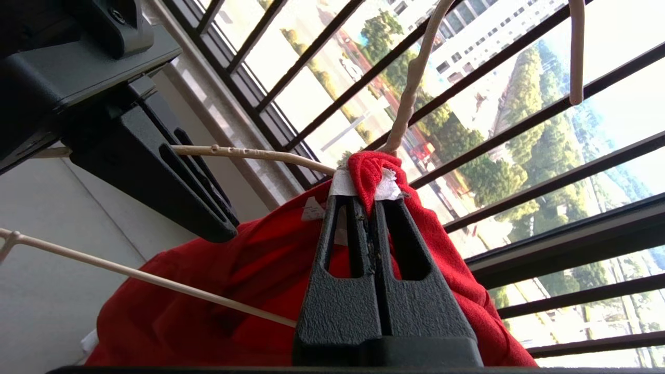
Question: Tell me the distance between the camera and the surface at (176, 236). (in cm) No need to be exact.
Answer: approximately 98 cm

